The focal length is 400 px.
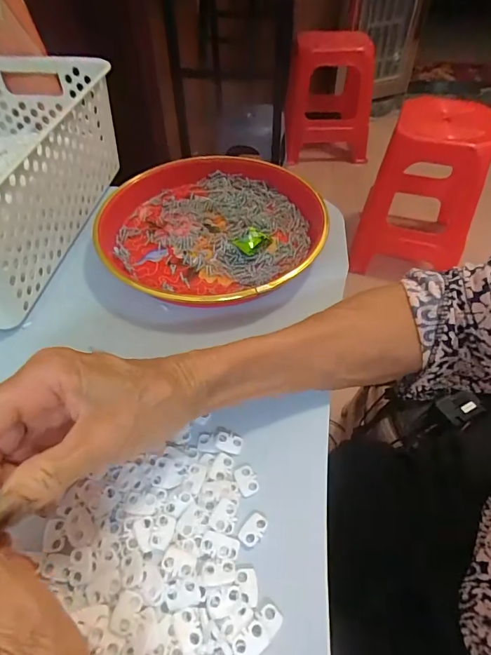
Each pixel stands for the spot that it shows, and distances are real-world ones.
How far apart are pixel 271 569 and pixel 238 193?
14.43 inches

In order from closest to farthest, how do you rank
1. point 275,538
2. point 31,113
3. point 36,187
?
point 275,538 < point 36,187 < point 31,113

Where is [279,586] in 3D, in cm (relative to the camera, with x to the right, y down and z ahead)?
(1.9, 14.1, 22.0)

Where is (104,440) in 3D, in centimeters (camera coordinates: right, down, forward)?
(-6.7, 5.4, 19.3)

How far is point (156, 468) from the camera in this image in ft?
0.846

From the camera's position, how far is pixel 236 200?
447 mm

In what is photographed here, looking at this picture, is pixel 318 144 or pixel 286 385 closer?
pixel 286 385

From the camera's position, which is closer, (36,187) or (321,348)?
(321,348)

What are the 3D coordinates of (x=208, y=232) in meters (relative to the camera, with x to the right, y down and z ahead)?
(-0.038, -0.098, 0.418)

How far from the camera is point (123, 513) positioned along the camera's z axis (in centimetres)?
24.1

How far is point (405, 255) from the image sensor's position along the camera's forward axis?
59.07 inches

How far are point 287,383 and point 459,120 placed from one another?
1.422 meters

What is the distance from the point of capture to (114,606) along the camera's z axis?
0.213 m

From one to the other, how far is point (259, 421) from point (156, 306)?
0.143 m

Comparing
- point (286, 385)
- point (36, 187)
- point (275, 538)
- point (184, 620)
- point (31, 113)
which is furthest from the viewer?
point (31, 113)

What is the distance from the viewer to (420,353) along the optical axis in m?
0.283

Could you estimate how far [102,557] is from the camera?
0.749 ft

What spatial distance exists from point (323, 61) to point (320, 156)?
0.550 meters

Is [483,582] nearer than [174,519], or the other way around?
[174,519]

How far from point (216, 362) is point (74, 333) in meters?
0.170

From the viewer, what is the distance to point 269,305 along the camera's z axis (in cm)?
35.6

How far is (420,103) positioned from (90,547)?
1.547 metres

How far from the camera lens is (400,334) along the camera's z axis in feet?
0.909
